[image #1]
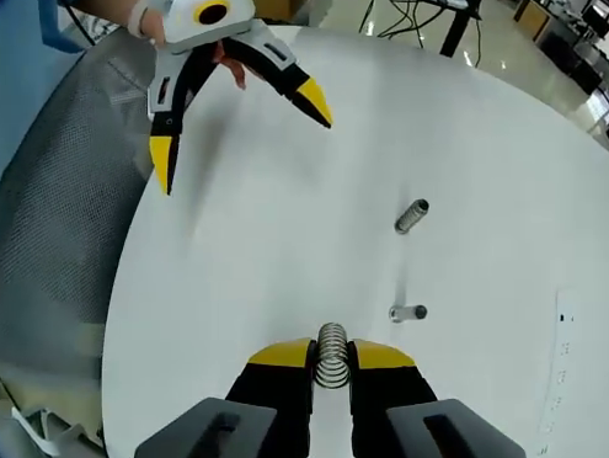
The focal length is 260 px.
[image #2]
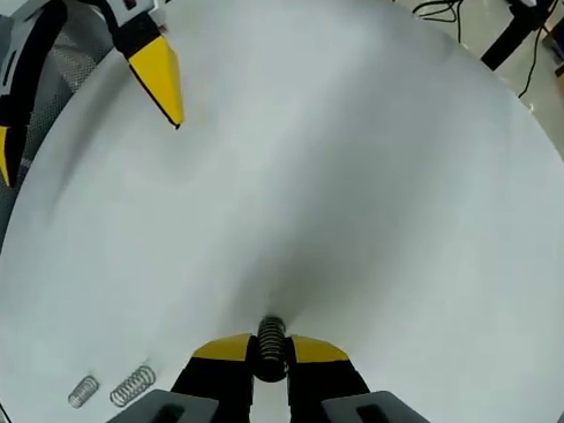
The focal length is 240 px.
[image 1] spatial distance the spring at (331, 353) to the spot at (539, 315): 12 inches
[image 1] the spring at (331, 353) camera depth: 4 inches
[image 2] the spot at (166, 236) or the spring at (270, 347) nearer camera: The spring at (270, 347)
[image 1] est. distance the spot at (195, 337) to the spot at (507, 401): 14 inches
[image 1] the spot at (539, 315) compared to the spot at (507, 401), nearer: The spot at (507, 401)
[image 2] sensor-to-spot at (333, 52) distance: 7 inches
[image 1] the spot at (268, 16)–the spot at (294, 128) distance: 78 inches
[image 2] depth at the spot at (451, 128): 7 inches
